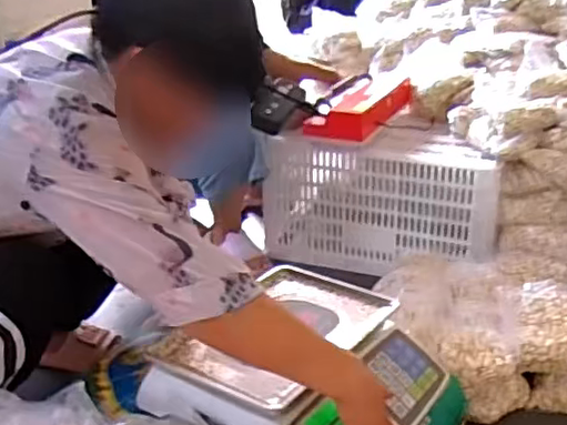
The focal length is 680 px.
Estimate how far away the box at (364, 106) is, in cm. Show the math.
Edge pixels: (320, 138), (407, 77)
Real size: about 26.6 cm
Apparent size = sqrt((407 - 320)^2 + (138 - 77)^2) = 106 px
Depth = focal length * real size / apparent size = 680 * 26.6 / 106 = 170.6 cm
